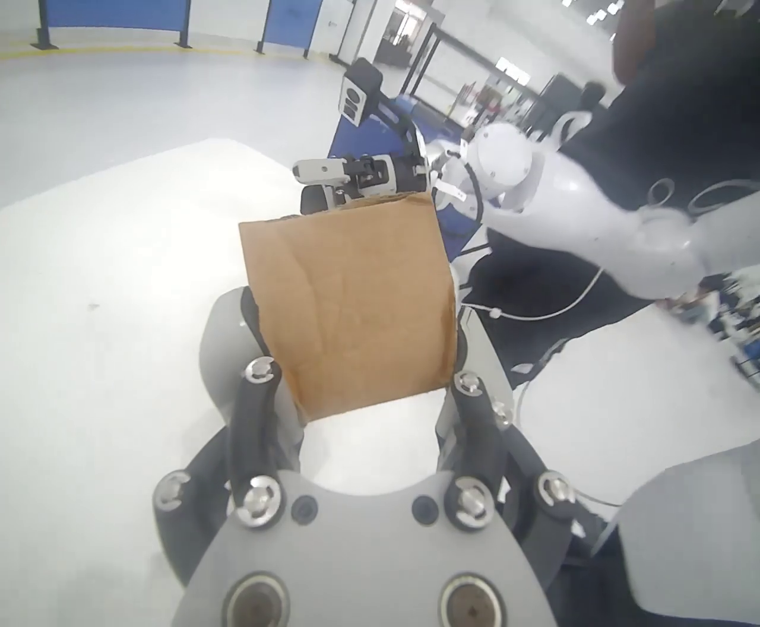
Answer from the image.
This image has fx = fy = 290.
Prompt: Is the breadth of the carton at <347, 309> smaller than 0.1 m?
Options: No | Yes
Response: Yes

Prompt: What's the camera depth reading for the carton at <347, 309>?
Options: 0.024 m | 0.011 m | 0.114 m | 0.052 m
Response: 0.114 m

